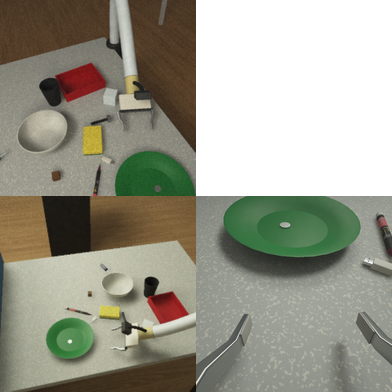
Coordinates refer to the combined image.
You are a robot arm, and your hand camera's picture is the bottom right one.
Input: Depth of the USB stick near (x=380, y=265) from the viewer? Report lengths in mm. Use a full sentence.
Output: The distance from the camera to the USB stick near (x=380, y=265) is 179 millimeters.
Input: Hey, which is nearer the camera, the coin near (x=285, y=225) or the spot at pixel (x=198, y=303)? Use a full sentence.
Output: From the camera's viewpoint, the closer of the coin near (x=285, y=225) and the spot at pixel (x=198, y=303) is the spot at pixel (x=198, y=303).
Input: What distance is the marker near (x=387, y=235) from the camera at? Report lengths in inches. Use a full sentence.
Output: The marker near (x=387, y=235) has a depth from the camera of 8.7 inches.
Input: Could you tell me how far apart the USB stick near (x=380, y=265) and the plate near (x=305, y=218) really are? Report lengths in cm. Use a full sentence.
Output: The segment joining the USB stick near (x=380, y=265) and the plate near (x=305, y=218) has a length of 16.2 centimeters.
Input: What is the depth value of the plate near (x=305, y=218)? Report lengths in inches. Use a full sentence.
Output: The camera is separated from the plate near (x=305, y=218) by 10.1 inches.
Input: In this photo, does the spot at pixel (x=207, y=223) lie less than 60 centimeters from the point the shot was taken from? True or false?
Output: true
